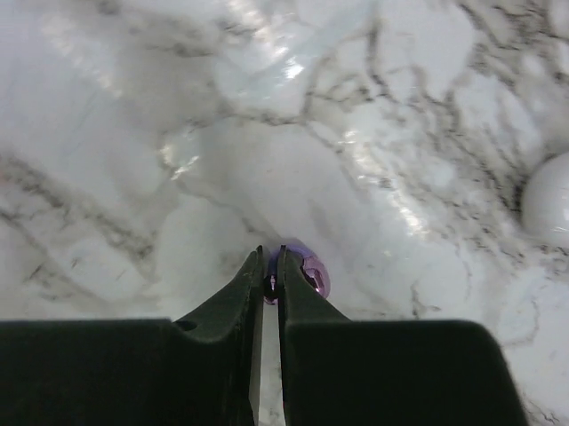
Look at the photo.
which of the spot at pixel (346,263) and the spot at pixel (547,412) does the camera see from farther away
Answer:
the spot at pixel (547,412)
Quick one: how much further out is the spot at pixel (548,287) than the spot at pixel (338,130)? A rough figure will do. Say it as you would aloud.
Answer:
twenty-two millimetres
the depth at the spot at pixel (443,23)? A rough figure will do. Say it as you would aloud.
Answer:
one hundred thirty-one millimetres
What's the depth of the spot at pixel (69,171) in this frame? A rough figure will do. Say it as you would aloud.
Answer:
one hundred forty-two millimetres
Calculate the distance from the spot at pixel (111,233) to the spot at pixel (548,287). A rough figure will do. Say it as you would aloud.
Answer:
two hundred one millimetres
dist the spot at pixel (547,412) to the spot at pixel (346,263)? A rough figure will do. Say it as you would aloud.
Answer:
one hundred forty-one millimetres
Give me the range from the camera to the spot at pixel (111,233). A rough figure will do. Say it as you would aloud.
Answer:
one hundred forty-nine millimetres
